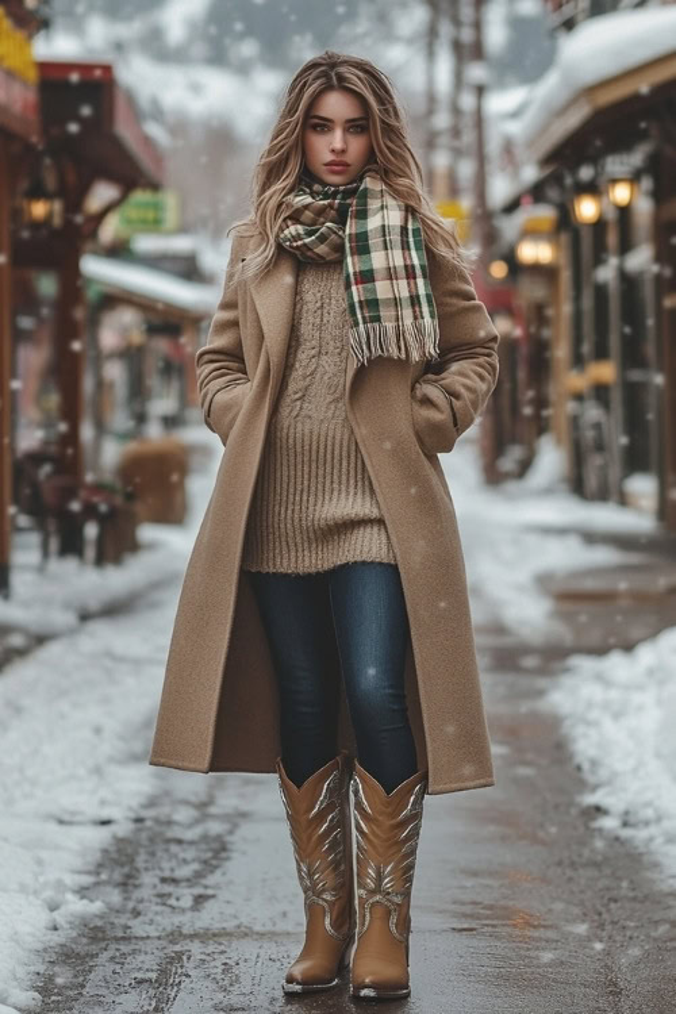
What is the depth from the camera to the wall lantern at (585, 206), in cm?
1920.3
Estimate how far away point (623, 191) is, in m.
17.75
